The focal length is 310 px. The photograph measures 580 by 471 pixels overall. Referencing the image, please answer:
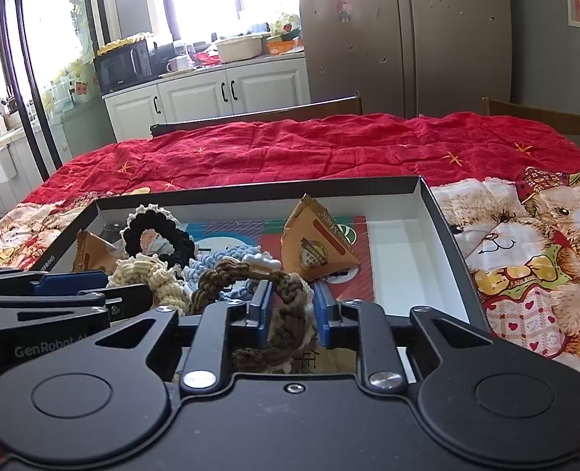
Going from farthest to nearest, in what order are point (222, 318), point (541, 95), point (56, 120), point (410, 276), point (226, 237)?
point (56, 120)
point (541, 95)
point (226, 237)
point (410, 276)
point (222, 318)

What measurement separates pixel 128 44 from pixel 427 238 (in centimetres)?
199.9

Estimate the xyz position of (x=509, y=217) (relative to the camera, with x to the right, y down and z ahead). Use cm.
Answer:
(19.6, -1.2, 23.5)

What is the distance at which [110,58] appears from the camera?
5.050 feet

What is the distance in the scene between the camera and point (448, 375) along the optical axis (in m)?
0.055

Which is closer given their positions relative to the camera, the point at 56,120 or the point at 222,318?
the point at 222,318

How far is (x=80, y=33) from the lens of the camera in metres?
1.487

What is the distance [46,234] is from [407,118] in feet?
4.259

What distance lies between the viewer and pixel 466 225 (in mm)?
234

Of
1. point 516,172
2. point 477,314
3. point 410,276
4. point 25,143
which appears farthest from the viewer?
point 25,143

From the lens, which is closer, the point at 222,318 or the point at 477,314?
the point at 222,318

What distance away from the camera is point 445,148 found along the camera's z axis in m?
0.346

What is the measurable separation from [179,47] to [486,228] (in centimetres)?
211.4

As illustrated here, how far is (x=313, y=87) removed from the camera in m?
1.196

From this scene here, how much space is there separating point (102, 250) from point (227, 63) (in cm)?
163.1

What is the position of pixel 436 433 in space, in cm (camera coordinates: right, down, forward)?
(2.4, 3.4, 4.1)

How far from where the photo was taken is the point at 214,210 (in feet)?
0.899

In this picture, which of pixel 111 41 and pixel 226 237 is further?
pixel 111 41

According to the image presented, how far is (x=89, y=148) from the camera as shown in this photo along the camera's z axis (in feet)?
5.868

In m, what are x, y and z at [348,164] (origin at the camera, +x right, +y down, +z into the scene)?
(0.067, -0.080, 0.352)

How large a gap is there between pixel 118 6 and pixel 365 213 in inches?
98.10

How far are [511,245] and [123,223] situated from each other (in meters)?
0.358

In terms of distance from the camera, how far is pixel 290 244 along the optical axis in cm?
19.4
